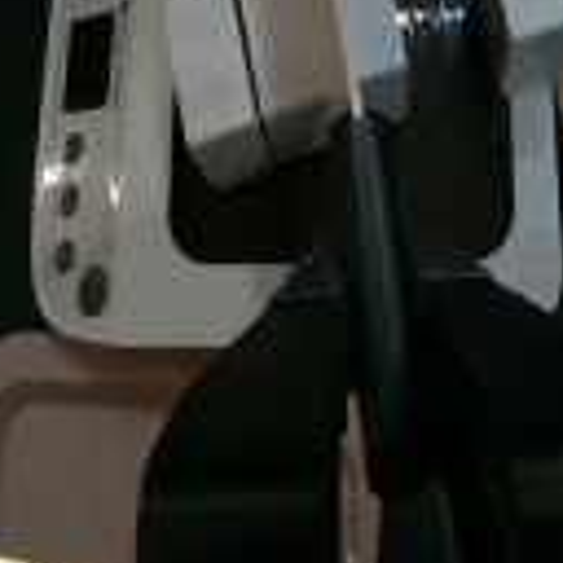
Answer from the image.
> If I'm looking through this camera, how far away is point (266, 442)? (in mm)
80 millimetres
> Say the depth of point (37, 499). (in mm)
255 millimetres
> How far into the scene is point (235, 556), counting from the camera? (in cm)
7.4 centimetres
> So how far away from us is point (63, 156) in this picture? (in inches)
9.7 inches
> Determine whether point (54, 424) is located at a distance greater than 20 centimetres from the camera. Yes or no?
yes
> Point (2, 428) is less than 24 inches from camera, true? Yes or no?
yes
